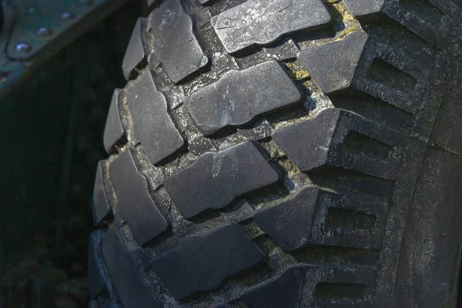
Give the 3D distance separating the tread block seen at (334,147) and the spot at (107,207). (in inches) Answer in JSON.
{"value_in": 9.7}

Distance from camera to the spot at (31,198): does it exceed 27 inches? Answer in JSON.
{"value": true}

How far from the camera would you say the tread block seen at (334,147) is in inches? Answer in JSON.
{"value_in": 31.9}

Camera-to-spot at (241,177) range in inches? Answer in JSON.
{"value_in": 32.5}

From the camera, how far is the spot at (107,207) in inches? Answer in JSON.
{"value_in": 37.1}

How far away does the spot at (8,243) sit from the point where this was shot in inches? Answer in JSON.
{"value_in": 40.1}

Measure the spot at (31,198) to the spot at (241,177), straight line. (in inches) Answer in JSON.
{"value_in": 12.2}

